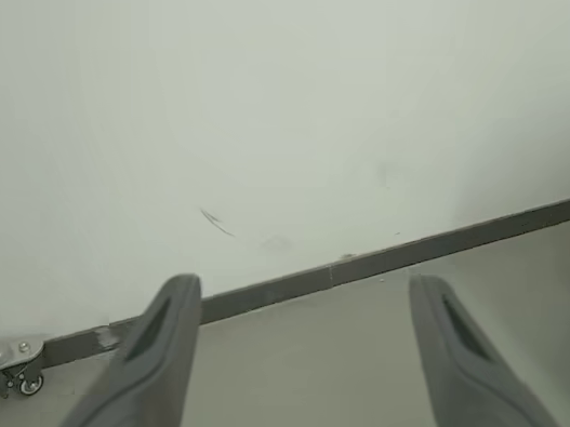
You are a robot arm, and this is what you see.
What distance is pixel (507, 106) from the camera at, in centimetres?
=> Looks like 82.4 cm.
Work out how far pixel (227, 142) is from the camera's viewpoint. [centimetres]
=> Approximately 75.3 cm.
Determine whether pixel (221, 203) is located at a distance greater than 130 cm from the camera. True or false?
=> False.
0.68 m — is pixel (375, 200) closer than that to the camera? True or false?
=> False.
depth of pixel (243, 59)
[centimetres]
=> Depth: 70.7 cm.
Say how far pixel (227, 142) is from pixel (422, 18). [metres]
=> Estimated: 0.318 m.
